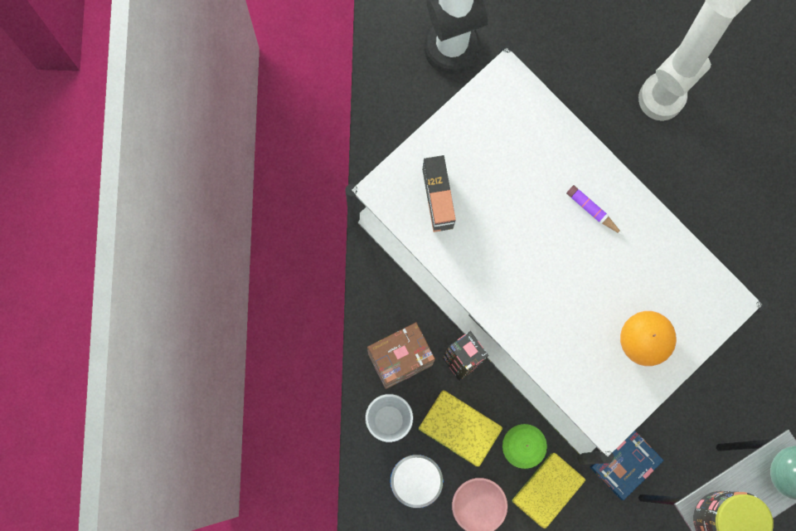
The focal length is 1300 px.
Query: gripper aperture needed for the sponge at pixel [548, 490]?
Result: 0.06 m.
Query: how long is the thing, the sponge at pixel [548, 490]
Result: 0.09 m.
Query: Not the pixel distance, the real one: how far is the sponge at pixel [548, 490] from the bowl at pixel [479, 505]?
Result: 0.11 m.
